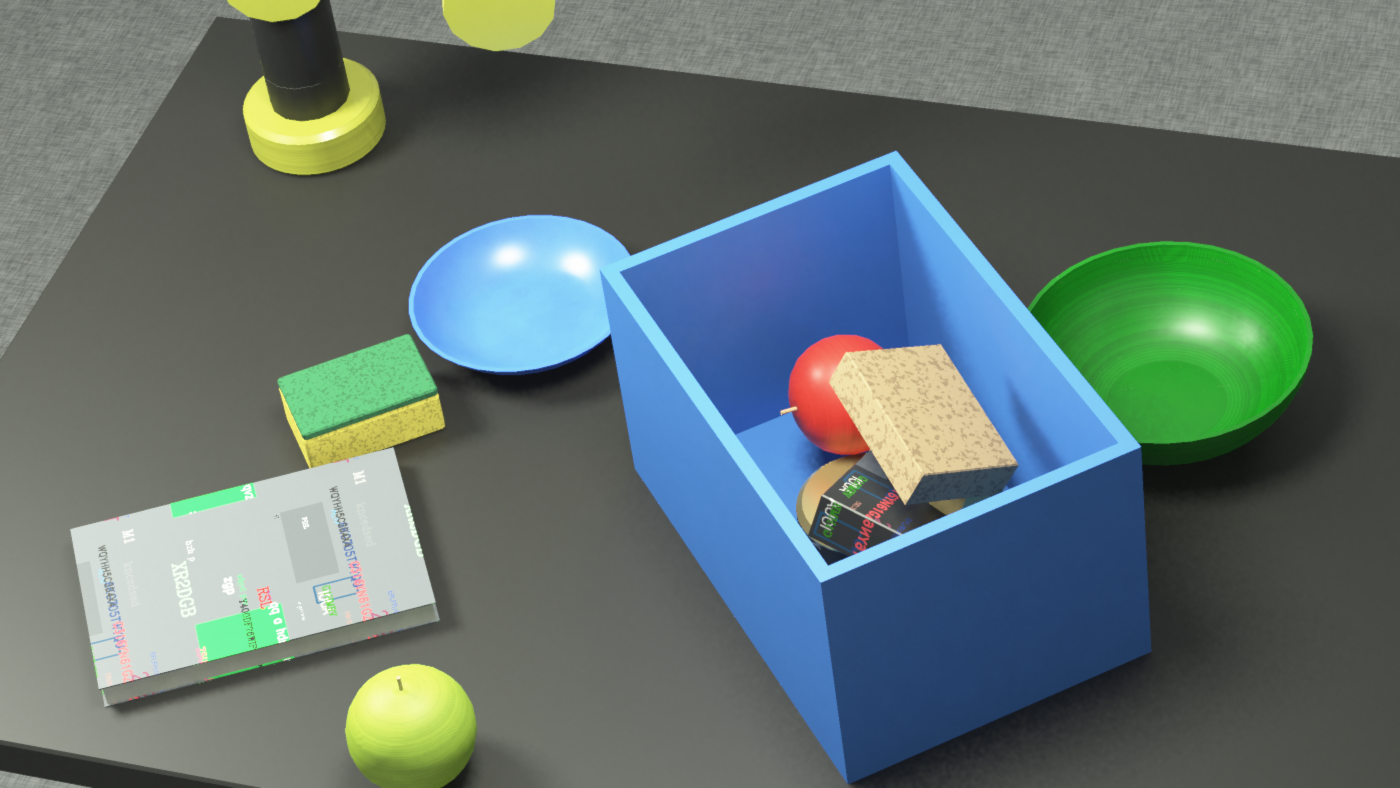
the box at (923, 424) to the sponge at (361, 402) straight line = 0.41 m
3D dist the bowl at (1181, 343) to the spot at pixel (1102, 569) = 0.28 m
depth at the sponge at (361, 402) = 2.47 m
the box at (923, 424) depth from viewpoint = 2.25 m
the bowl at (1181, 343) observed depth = 2.46 m
